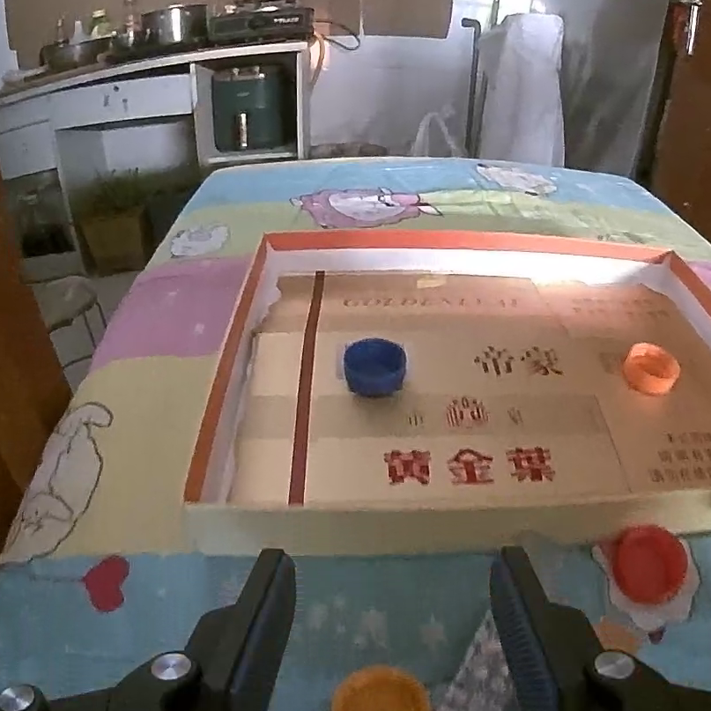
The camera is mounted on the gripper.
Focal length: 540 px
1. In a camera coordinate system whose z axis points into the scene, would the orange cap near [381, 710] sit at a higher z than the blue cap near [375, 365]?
no
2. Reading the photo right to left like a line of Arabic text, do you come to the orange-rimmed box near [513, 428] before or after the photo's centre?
before
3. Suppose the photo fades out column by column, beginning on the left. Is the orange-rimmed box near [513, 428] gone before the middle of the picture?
no
